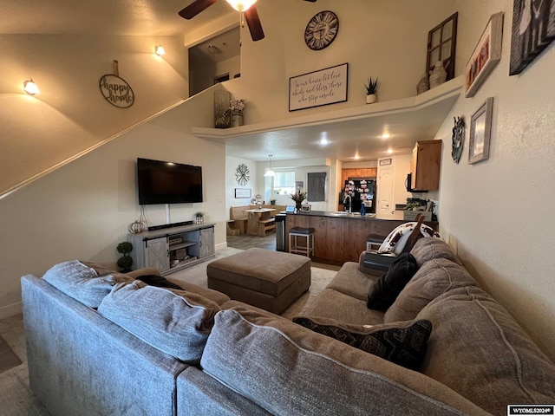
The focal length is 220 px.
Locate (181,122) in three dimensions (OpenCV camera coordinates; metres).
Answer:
(-1.80, -1.60, 4.09)

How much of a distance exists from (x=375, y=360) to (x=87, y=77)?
17.2ft

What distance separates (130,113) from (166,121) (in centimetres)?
94

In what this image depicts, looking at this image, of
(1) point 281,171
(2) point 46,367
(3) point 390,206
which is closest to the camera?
(2) point 46,367

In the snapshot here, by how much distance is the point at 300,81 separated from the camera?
3.88 m

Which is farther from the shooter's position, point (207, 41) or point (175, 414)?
point (207, 41)

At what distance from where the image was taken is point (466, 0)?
7.22 feet

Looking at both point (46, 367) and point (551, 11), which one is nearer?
point (551, 11)

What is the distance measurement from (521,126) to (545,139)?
246 mm

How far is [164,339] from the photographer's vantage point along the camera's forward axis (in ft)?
2.51

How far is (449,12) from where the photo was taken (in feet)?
8.93

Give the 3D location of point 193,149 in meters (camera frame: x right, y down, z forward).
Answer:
(-1.66, -1.16, 4.33)

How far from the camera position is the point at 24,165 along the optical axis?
3053 millimetres

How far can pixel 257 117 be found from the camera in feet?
14.3

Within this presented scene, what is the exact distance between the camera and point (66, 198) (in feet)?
9.12

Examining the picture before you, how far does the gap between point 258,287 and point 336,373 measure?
1.81 metres

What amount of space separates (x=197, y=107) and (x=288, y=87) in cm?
184

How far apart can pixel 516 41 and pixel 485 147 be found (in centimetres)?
58

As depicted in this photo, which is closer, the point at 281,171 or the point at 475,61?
the point at 475,61

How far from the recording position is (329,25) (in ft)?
11.8

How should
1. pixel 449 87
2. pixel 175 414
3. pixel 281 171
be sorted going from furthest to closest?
1. pixel 281 171
2. pixel 449 87
3. pixel 175 414

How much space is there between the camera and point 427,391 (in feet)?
1.52

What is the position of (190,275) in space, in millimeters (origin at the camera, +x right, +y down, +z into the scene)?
(-1399, 1079, 3502)
